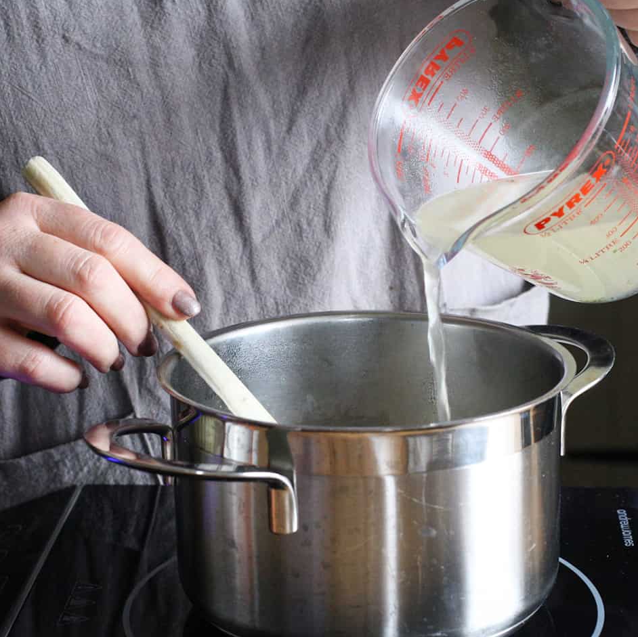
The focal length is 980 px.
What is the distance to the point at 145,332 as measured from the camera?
642mm

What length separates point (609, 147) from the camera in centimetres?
56

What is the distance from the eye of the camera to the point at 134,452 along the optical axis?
0.52 m

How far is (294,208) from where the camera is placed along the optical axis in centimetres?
85

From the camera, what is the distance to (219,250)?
33.4 inches

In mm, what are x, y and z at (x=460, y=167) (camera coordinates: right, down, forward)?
(98, -105, 681)

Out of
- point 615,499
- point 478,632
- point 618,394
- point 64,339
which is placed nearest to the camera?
point 478,632

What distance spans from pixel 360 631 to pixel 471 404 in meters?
0.25

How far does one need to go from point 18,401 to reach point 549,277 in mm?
487

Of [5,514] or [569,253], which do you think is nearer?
[569,253]

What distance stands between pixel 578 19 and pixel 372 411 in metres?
0.32

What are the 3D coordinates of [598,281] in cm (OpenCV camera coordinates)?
(18, -2, 63)

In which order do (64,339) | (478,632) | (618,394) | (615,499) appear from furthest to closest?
(618,394)
(615,499)
(64,339)
(478,632)

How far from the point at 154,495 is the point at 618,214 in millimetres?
429

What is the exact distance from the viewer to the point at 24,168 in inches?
27.9

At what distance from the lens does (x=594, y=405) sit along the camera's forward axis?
62.7 inches

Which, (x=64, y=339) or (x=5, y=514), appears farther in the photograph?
(x=5, y=514)

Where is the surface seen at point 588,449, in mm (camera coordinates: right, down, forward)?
(443, 214, 1599)

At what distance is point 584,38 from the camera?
24.1 inches

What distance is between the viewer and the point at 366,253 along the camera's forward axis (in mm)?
883

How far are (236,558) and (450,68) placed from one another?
1.18ft

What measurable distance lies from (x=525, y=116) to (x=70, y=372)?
0.36 m

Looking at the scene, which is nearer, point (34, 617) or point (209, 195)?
point (34, 617)
